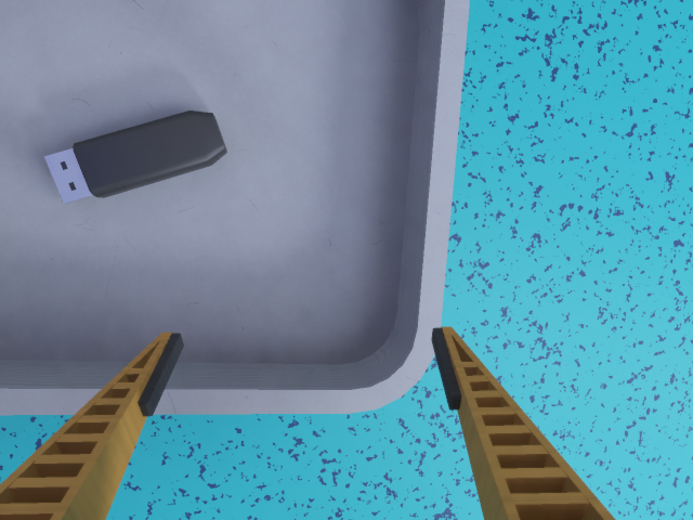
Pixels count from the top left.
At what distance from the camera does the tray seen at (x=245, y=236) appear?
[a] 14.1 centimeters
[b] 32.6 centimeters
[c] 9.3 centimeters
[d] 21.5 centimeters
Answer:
a
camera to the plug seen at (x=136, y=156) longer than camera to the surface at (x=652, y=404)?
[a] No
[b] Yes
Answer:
a
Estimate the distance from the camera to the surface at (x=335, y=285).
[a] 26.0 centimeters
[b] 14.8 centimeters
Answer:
b
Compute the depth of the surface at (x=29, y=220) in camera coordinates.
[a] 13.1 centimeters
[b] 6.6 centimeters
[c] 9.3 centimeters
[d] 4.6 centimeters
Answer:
a
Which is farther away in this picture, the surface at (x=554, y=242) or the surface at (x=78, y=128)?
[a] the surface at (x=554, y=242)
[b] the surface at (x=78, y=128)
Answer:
a
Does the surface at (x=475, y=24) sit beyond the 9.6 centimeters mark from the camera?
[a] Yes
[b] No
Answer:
a
